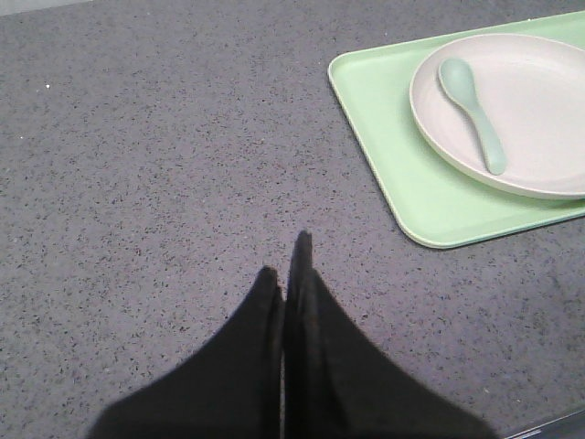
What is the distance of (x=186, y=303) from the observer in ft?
1.131

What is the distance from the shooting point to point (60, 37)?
57.2 centimetres

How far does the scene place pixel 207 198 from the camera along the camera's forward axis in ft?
1.333

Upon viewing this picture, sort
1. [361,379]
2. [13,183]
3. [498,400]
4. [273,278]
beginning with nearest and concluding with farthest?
[361,379] → [273,278] → [498,400] → [13,183]

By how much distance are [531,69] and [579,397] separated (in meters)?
0.345

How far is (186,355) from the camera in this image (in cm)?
32.0

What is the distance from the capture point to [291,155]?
43.5 cm

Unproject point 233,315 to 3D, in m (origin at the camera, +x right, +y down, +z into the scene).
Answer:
(-0.012, 0.024, 0.092)

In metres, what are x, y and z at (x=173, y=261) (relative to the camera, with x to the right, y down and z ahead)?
(-0.098, 0.051, 0.368)

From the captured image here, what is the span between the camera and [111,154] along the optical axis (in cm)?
44.4

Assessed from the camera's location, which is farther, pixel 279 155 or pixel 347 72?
pixel 347 72

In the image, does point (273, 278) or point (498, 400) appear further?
point (498, 400)

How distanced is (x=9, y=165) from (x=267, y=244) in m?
0.270

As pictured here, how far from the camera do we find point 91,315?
13.46 inches

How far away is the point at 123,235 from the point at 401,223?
235 mm

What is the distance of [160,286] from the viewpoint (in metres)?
0.354

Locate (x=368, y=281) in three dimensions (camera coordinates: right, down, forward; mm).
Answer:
(59, 64, 352)

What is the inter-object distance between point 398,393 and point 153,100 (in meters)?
0.480

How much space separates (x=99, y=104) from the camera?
19.28 inches

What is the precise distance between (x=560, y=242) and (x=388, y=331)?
16.6cm

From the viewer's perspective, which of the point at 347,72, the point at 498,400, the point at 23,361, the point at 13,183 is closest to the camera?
the point at 498,400

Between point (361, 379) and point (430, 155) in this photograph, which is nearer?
point (361, 379)

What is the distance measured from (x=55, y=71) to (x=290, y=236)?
0.361 meters
